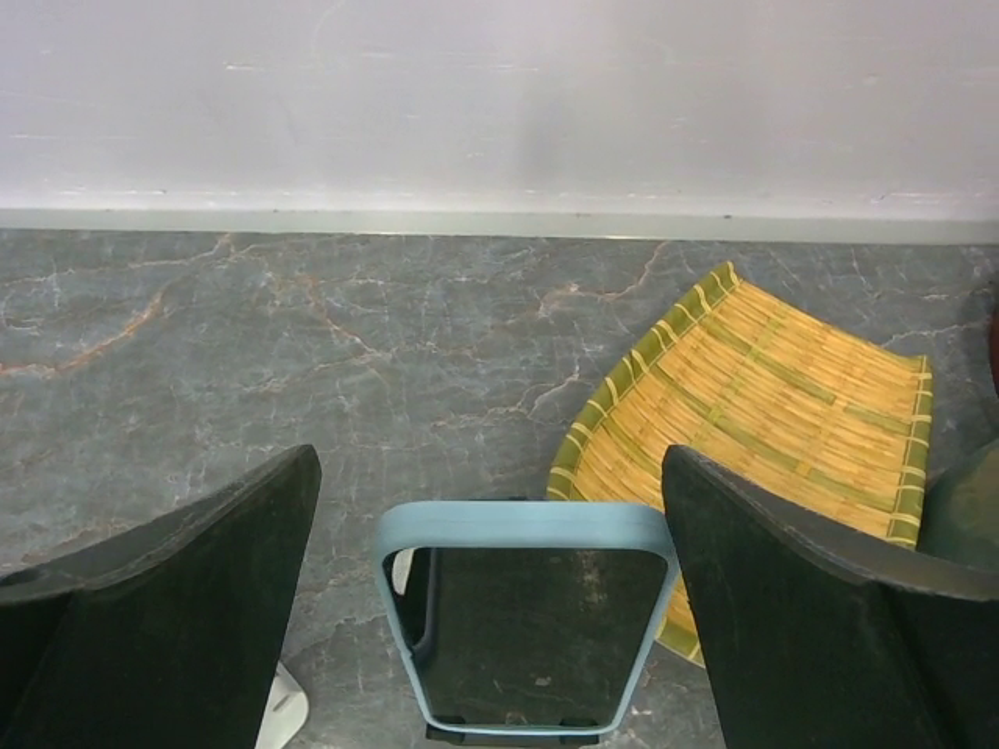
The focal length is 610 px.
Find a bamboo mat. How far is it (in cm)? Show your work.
Position in the image: (765, 406)
Edges: (608, 376), (930, 421)
Size in the image = sqrt((930 - 608)**2 + (421 - 376)**2) = 325 px
True size ~ 16.8 cm
Distance = focal length * true size / size in the image = 610 * 16.8 / 325 = 31.5 cm
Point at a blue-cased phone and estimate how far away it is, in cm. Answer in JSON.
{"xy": [523, 624], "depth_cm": 16.7}
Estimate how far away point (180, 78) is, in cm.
36.5
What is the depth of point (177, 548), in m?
0.087
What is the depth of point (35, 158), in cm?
42.3
